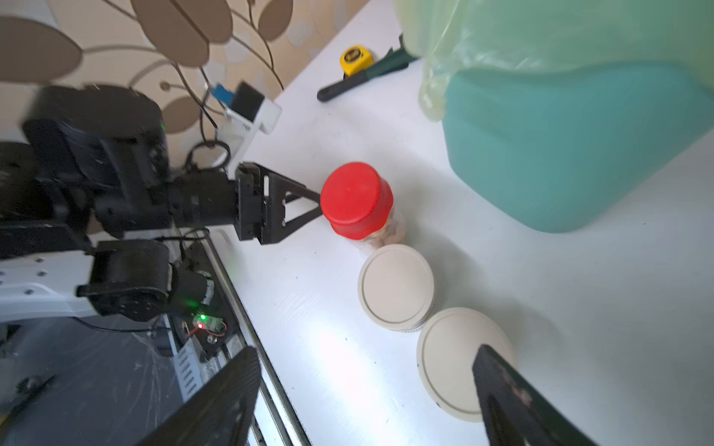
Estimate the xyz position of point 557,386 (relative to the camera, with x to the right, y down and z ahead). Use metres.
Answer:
(0.185, 0.150, 0.239)

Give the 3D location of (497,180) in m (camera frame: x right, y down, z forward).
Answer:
(0.137, -0.036, 0.255)

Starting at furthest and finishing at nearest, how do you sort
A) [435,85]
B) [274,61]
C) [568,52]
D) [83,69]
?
[274,61] > [83,69] > [435,85] > [568,52]

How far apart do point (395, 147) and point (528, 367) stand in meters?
0.315

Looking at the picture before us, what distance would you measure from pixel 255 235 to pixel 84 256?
19.6 cm

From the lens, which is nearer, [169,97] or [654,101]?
[654,101]

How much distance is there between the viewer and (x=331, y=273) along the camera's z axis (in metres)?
0.364

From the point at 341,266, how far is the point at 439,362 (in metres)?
0.183

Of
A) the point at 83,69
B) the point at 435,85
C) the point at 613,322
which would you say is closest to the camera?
the point at 435,85

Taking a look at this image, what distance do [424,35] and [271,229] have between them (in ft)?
0.718

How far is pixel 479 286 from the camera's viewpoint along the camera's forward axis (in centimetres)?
29.2

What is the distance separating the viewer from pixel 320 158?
1.499 feet

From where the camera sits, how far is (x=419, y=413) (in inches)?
10.53

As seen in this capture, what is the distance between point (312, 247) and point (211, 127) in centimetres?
42.5

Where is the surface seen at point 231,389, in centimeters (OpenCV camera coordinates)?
(-4.1, 5.0, 7.8)

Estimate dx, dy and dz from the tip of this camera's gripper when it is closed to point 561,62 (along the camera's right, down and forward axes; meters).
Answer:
(0.083, -0.112, 0.010)

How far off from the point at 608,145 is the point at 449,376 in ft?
0.628

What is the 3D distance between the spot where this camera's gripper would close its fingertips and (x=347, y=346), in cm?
24.6

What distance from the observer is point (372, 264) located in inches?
10.77

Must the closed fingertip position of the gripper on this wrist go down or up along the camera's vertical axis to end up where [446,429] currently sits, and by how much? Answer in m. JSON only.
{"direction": "down", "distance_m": 0.151}

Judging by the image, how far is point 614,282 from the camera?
252mm

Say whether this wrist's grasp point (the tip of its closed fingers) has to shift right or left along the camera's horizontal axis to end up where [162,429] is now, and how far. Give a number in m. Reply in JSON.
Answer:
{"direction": "left", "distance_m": 0.048}

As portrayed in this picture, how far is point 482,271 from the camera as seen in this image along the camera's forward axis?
0.975 feet

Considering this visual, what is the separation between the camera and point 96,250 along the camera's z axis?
0.932 feet

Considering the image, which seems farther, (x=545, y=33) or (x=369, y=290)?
(x=369, y=290)

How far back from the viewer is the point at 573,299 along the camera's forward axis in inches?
10.18

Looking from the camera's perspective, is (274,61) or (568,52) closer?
(568,52)
